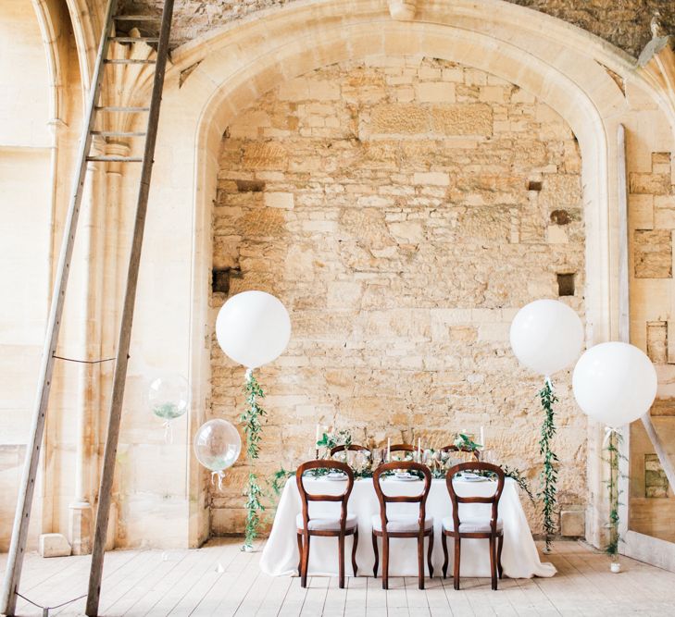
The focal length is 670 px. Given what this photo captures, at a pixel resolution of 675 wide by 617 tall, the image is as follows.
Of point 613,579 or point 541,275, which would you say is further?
point 541,275

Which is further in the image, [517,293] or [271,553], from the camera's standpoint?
[517,293]

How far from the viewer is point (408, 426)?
19.7 ft

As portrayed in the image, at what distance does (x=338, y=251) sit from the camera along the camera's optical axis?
6.14 m

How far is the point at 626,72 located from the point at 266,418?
4.34m

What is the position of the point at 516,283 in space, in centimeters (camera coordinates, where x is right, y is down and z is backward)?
(162, -23, -607)

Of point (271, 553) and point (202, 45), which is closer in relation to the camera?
point (271, 553)

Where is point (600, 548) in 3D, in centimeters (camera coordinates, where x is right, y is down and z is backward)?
(216, 197, -550)

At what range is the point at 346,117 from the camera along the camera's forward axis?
20.6ft

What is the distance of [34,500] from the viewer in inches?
208

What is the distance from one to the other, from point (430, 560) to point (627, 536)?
1.77 metres

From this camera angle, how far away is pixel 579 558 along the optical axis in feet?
17.1

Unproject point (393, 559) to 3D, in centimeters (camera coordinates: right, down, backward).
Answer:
(39, 176, -470)

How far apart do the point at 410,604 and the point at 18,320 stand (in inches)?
151

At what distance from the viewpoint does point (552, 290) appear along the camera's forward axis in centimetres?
605

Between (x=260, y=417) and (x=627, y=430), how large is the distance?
309 centimetres

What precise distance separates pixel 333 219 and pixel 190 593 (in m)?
3.37

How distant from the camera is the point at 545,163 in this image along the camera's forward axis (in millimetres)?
6199

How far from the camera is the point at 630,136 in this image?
578cm

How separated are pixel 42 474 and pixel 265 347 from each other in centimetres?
211

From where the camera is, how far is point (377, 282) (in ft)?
20.1
